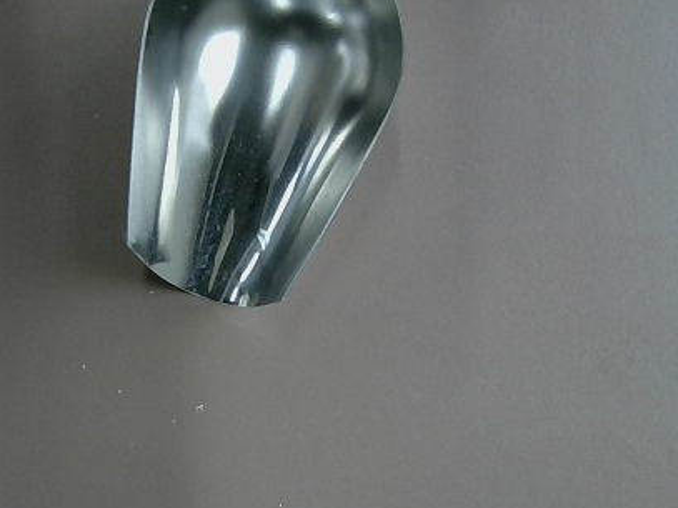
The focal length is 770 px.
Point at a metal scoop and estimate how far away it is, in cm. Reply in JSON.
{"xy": [270, 60], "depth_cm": 30.0}
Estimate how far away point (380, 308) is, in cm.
32.6
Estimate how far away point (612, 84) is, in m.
0.319
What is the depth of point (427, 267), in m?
0.325
